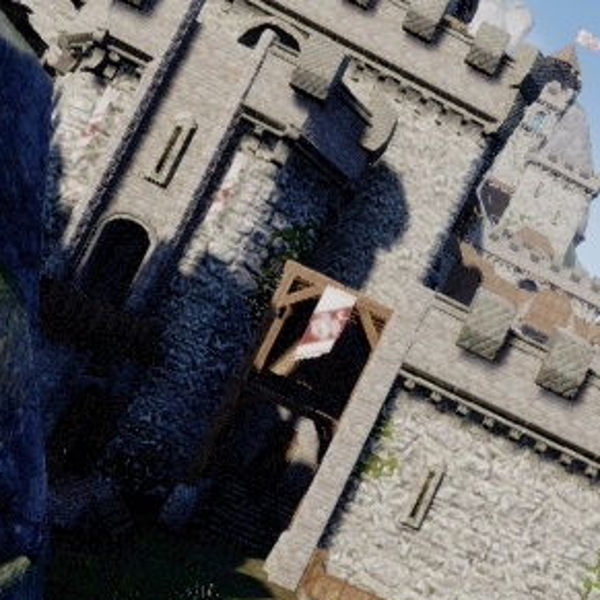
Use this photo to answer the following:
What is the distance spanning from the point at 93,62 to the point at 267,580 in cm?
1865

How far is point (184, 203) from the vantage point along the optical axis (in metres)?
24.7

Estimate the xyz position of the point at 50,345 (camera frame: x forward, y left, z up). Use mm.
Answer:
(16747, 5661, -1211)

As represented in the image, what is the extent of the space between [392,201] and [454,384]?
10.6m

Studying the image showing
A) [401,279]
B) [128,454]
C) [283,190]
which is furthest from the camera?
[401,279]

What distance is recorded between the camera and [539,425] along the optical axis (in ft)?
68.3

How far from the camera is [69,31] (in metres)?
28.3

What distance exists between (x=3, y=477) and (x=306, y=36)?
25.1 meters

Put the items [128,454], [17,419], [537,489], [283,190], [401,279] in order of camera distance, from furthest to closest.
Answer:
[401,279]
[283,190]
[128,454]
[537,489]
[17,419]

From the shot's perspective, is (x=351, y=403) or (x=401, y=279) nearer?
(x=351, y=403)

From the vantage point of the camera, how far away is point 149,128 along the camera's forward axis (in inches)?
1015

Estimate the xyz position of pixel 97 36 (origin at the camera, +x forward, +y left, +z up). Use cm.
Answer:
(2579, 655, 875)

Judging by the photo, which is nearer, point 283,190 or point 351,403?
point 351,403

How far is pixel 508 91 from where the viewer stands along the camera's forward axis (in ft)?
95.8

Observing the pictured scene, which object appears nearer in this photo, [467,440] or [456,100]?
[467,440]

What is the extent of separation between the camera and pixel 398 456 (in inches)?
845

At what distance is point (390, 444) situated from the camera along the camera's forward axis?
2155 centimetres

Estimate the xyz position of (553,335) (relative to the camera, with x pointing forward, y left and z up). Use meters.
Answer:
(21.54, -8.72, -1.20)

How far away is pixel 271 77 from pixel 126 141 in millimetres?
5509

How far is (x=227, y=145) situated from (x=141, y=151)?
3038mm

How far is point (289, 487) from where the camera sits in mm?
27246

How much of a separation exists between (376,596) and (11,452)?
47.7ft

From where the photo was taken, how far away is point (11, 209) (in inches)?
512
